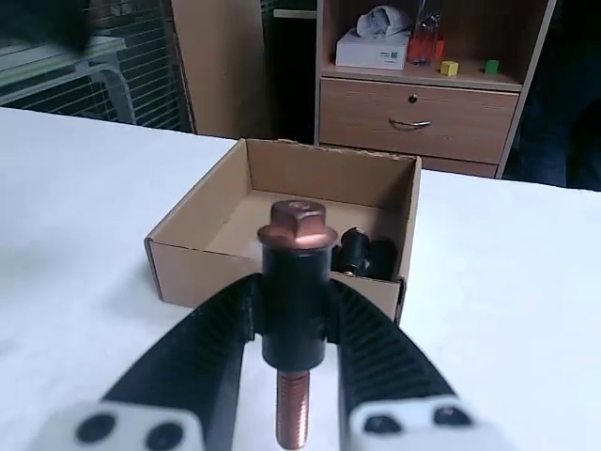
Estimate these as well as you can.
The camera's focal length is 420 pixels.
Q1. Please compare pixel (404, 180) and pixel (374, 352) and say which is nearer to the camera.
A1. Pixel (374, 352)

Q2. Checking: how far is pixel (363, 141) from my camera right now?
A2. 112.1 centimetres

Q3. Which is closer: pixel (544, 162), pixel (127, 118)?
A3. Pixel (544, 162)

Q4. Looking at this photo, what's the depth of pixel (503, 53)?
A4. 111.3 centimetres

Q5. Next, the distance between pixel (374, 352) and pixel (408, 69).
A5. 107.5 centimetres

